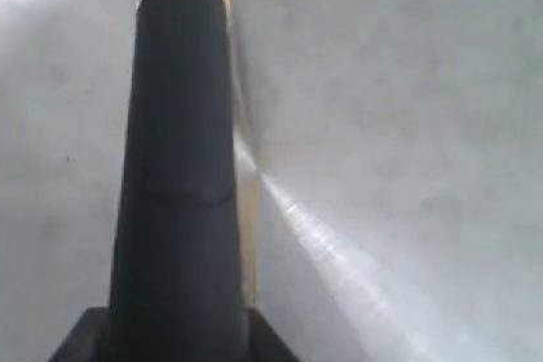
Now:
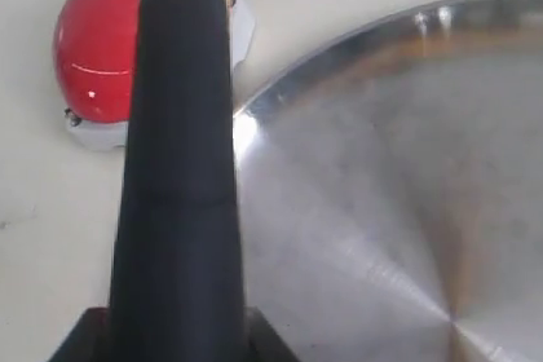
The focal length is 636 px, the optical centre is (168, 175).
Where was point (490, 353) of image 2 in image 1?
[287, 207]
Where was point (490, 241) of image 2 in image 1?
[306, 99]
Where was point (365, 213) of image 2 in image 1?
hidden
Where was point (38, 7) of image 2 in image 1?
out of view
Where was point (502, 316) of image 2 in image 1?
[303, 172]
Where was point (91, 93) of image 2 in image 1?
out of view
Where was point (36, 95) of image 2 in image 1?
out of view
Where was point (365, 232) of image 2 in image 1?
hidden
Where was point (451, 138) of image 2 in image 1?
out of view
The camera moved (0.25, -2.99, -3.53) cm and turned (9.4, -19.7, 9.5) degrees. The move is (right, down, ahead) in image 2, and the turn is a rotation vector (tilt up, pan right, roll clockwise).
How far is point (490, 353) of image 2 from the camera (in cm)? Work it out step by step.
Same point in image 1: (287, 207)
Lens distortion: small
Corrected for the turn = (287, 207) rotated by (-9.4, 19.7, -9.5) degrees = (559, 282)
Disparity in y = 282 - 353 = -71 px
Pixels from centre = 282 - 175 = 107 px
Depth = (focal length * move down - pixels from centre * move ahead) / disparity = (636 * (-2.99) - 107 * (-3.53)) / (-71) = (-1901.64 - (-377.71)) / (-71) = -1523.93 / (-71) = 21.5 cm
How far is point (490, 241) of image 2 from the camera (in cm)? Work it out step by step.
Same point in image 1: (306, 99)
Lens distortion: small
Corrected for the turn = (306, 99) rotated by (-9.4, 19.7, -9.5) degrees = (553, 156)
Disparity in y = 156 - 241 = -85 px
Pixels from centre = 156 - 175 = -19 px
Depth = (focal length * move down - pixels from centre * move ahead) / disparity = (636 * (-2.99) - (-19) * (-3.53)) / (-85) = (-1901.64 - 67.07) / (-85) = -1968.71 / (-85) = 23.2 cm
